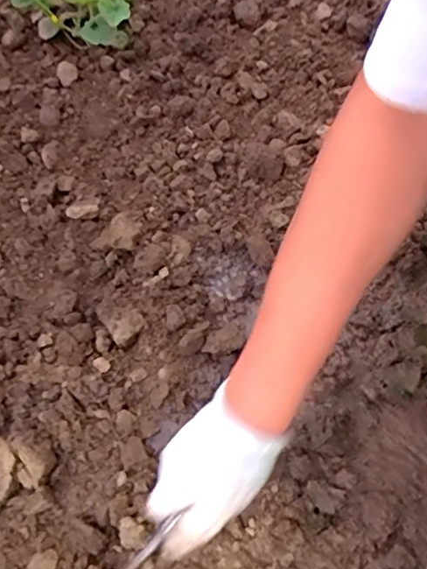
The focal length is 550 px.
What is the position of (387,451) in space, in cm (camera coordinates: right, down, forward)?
(15.6, 14.9, 50.0)

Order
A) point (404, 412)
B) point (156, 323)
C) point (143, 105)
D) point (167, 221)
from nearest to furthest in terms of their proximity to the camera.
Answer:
point (404, 412) < point (156, 323) < point (167, 221) < point (143, 105)

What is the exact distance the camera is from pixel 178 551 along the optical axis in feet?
1.326

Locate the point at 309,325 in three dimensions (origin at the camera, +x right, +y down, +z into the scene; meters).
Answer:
(0.063, 0.026, 0.363)

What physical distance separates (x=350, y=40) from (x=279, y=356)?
0.558 m

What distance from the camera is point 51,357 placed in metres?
0.599

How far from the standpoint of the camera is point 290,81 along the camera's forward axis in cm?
72.5

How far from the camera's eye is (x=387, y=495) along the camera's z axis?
47.5 cm

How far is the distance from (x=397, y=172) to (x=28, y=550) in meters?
0.469

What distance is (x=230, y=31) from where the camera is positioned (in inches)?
30.78

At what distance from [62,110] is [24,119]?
0.049 m

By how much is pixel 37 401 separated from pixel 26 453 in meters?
0.058

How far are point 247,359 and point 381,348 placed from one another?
199mm

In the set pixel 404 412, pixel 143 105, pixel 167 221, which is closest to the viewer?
pixel 404 412

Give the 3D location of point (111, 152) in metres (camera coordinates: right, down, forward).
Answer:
(-0.132, -0.171, 0.715)

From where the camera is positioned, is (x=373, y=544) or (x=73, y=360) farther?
(x=73, y=360)

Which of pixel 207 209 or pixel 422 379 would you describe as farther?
pixel 207 209

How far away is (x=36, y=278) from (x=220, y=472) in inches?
13.97

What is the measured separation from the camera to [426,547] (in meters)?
0.465

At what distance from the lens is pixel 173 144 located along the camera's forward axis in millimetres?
696

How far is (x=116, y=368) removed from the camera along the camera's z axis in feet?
1.945

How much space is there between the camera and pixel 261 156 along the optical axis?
65.1cm

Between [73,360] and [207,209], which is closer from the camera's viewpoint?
[73,360]
